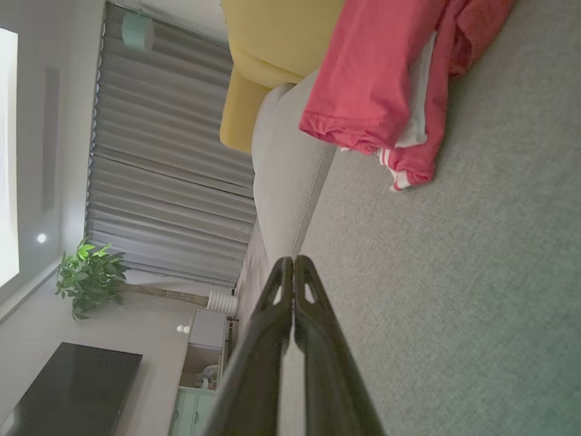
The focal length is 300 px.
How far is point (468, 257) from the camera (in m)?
0.15
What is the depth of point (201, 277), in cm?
418.7
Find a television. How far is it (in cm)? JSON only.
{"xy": [71, 403], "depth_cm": 218.9}
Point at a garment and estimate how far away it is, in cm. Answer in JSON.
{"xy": [356, 111], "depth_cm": 21.7}
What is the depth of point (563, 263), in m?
0.11
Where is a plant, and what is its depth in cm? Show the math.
Position in the image: (89, 270)
Edge pixels: (78, 247), (103, 303)
Span in pixels = √((103 − 78)² + (303 − 247)²) = 61 px
True span ≈ 65.8 cm
Distance from the camera = focal length × true span ÷ span in pixels = 300 × 65.8 ÷ 61 = 323.6 cm
